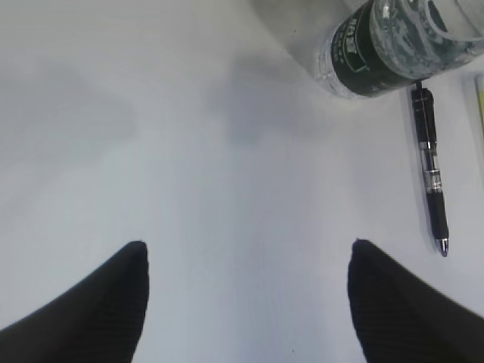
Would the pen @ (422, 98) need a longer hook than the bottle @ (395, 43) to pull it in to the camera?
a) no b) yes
b
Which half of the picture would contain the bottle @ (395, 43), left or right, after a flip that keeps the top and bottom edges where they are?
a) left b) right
a
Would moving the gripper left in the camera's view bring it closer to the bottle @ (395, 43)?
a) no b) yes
a
